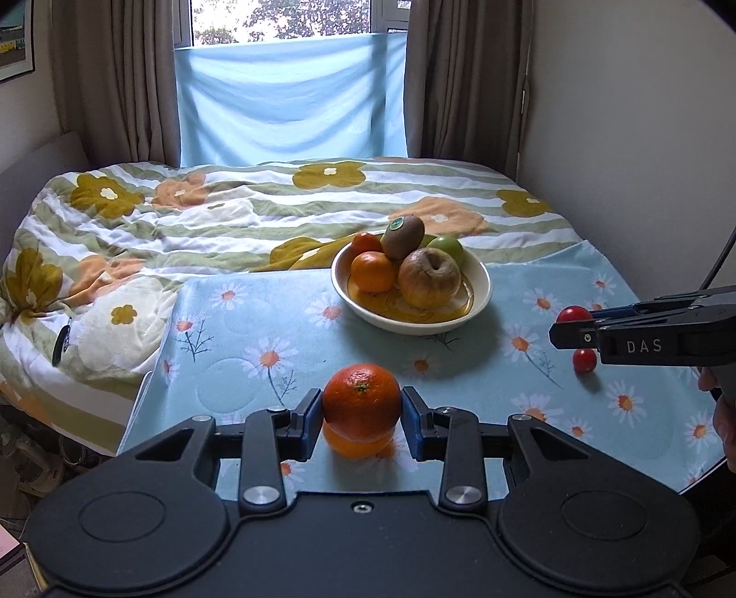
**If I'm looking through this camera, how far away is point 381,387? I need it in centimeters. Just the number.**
13.6

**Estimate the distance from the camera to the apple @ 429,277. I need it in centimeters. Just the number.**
35.9

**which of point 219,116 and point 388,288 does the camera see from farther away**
point 219,116

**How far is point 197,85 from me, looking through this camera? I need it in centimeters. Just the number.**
119.6

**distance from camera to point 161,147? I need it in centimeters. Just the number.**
128.9

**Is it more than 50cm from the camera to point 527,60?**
Yes.

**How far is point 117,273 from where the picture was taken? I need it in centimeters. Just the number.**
77.5

